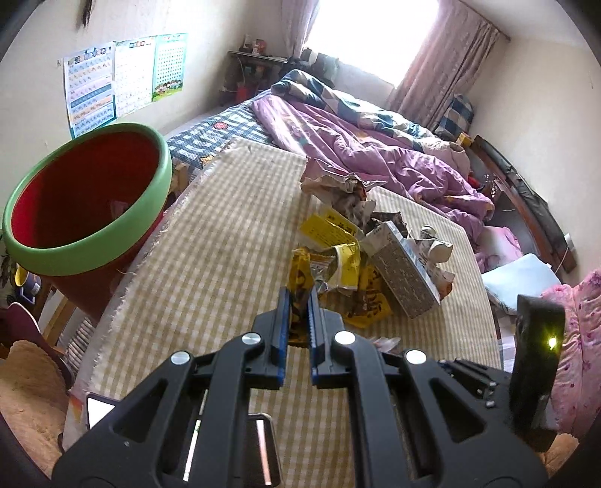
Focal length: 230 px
Q1. quick check: point (486, 184) or point (187, 84) closer to cam?
A) point (486, 184)
B) point (187, 84)
A1. A) point (486, 184)

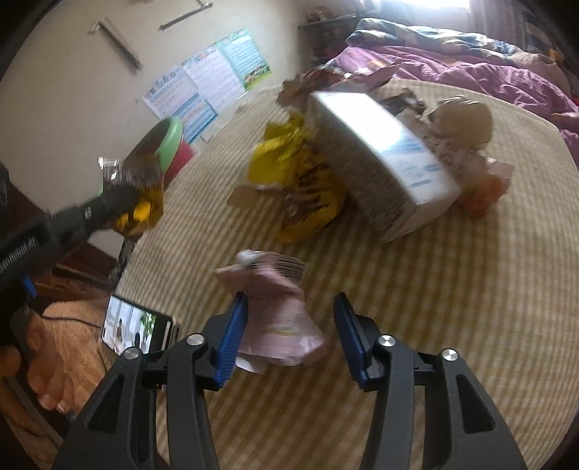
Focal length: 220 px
Q2. quick check: point (144, 95) or point (377, 237) closer to cam?
A) point (377, 237)
B) point (144, 95)
A2. A) point (377, 237)

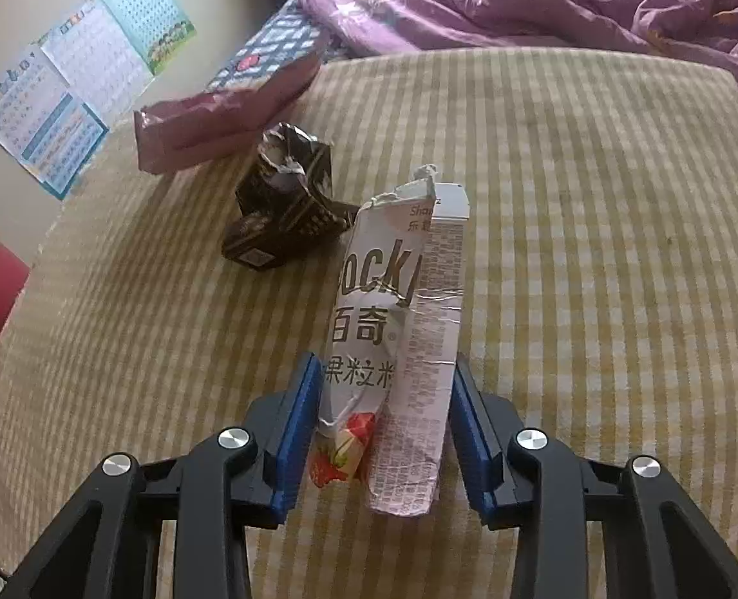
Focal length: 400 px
Q3. quick check: point (542, 153) or point (341, 183) closer to cam?
A) point (542, 153)
B) point (341, 183)
A3. A) point (542, 153)

